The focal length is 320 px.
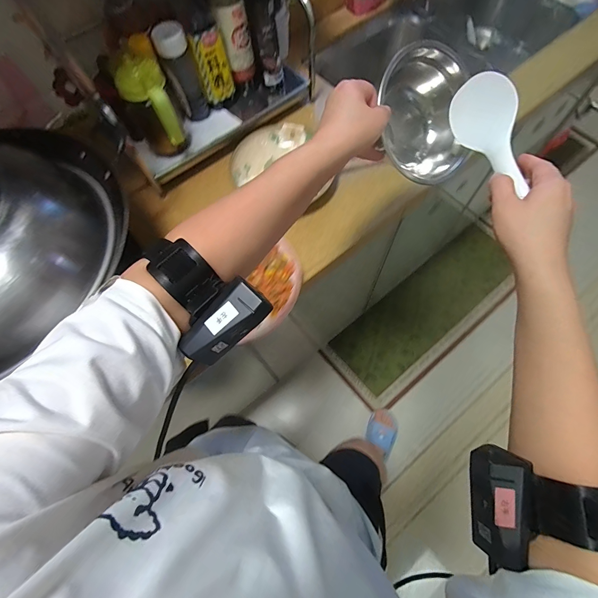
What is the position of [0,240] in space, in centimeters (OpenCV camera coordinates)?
(-33.4, -6.5, 36.3)

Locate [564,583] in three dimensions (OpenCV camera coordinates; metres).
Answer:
(0.153, 0.164, 0.187)

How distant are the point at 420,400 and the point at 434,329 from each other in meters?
0.299

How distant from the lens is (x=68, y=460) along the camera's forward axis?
0.158m

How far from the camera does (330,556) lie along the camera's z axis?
22.5 centimetres

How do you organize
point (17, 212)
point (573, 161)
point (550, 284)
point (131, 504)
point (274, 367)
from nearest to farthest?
1. point (131, 504)
2. point (550, 284)
3. point (17, 212)
4. point (274, 367)
5. point (573, 161)

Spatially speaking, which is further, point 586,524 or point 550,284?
point 550,284

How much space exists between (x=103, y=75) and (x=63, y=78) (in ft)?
0.441

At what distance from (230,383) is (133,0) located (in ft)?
3.494

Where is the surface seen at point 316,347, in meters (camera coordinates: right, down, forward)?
(0.067, 0.190, 1.269)

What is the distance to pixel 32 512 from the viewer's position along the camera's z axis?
144 millimetres

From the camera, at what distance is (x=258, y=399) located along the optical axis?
1.235 m

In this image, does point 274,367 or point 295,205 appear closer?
point 295,205

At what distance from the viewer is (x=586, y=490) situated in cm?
20.3

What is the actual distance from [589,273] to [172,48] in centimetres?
190.0

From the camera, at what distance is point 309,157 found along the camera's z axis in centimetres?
28.0

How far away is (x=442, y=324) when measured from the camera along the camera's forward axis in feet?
4.500

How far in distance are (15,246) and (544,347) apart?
0.537m

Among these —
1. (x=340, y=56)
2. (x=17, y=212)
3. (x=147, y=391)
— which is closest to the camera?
(x=147, y=391)

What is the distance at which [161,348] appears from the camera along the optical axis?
0.215 meters

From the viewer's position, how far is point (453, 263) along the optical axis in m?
1.464

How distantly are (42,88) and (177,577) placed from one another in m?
0.809

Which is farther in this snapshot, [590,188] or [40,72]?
[590,188]
